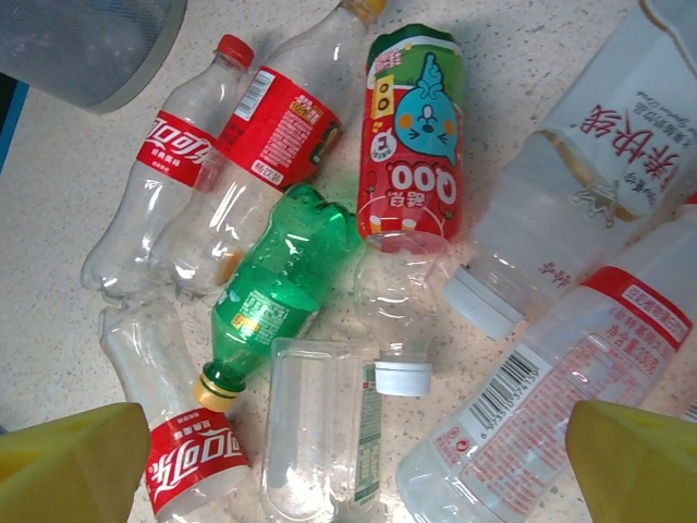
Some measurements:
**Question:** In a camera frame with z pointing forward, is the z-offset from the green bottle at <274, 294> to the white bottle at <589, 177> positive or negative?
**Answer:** negative

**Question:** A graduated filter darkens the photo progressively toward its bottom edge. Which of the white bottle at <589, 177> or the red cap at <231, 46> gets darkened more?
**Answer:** the white bottle

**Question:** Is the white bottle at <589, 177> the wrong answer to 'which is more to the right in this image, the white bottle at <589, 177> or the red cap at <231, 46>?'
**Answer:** no

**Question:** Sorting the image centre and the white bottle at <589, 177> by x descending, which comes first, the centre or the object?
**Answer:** the object

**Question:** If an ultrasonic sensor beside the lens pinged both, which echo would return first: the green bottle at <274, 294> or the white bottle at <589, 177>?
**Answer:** the white bottle

